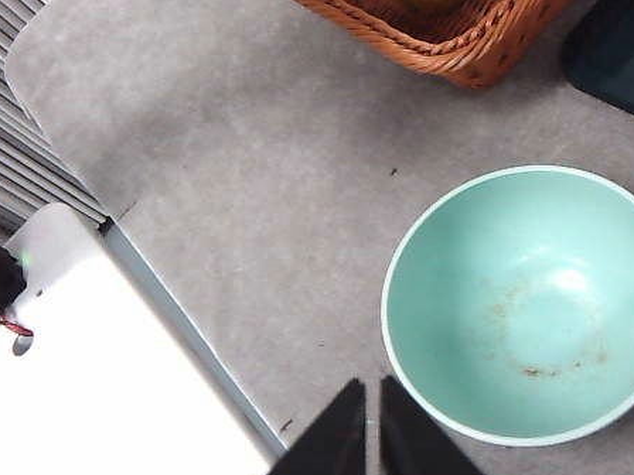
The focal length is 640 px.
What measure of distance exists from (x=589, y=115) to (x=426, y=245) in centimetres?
12.4

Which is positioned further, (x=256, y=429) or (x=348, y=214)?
(x=348, y=214)

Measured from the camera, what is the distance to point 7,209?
1.580 metres

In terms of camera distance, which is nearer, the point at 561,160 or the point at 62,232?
the point at 561,160

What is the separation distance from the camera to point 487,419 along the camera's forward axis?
264 mm

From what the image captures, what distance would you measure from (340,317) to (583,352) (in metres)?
0.129

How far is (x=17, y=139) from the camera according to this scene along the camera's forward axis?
4.919ft

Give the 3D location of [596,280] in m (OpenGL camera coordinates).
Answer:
(0.129, -0.020, -0.286)

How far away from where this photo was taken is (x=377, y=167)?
0.385 metres

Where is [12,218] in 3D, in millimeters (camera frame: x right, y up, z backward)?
(-723, 45, -1595)

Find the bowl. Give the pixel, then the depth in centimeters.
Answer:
(531, 306), 30.2 centimeters

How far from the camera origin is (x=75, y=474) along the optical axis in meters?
0.384

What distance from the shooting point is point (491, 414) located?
0.270 metres

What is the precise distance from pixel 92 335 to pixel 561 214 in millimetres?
304

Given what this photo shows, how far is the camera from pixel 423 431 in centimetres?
9.6

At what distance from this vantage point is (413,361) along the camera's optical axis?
27.9 cm

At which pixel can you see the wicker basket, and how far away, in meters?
[500,14], 0.312 meters

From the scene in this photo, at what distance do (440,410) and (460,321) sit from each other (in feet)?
0.204

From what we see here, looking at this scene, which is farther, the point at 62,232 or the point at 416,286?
the point at 62,232
